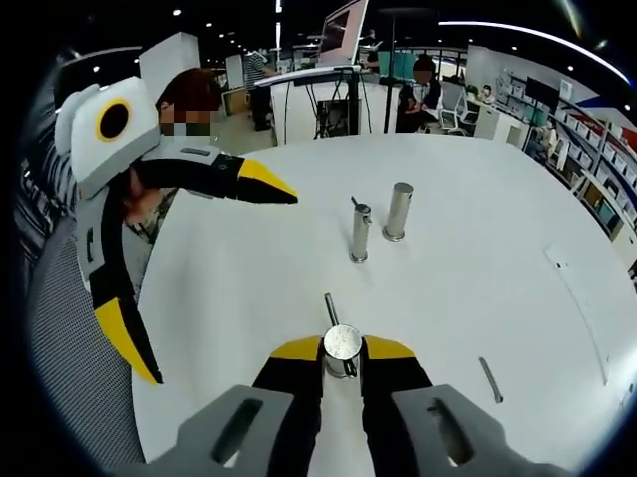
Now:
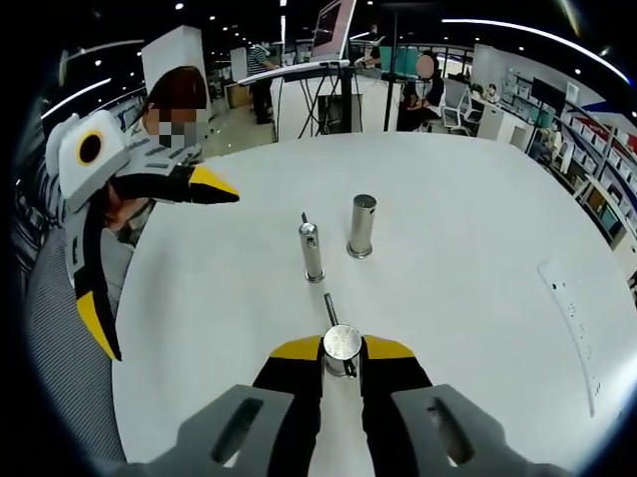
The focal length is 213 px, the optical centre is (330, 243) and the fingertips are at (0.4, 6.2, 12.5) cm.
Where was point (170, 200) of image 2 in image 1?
[209, 195]
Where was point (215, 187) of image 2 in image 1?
[270, 184]
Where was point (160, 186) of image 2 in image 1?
[200, 177]
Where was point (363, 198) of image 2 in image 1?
[400, 186]
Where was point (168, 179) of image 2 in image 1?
[211, 169]
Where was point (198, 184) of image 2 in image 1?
[250, 179]
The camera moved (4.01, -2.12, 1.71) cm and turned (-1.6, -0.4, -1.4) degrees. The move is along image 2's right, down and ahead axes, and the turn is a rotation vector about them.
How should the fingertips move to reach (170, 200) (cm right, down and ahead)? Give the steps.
In image 1: (209, 195)
Lens distortion: too large to triangulate
Depth by eye ≈ 14.9 cm
Right of the camera ≈ -14.4 cm
Down from the camera ≈ -3.9 cm
From the fingertips = (right, down, depth) - fingertips = (-14.4, -3.9, 14.9) - (0.4, 6.2, 12.5) = (-14.8, -10.1, 2.4) cm
Would the fingertips close on that exact spot? no
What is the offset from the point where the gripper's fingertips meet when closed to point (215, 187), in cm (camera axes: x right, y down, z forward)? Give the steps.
In image 1: (270, 184)
Lens distortion: too large to triangulate
Depth by eye ≈ 15.2 cm
Right of the camera ≈ -9.4 cm
Down from the camera ≈ -4.6 cm
From the fingertips = (right, down, depth) - fingertips = (-9.4, -4.6, 15.2) - (0.4, 6.2, 12.5) = (-9.8, -10.8, 2.7) cm
Would the fingertips close on that exact spot? no
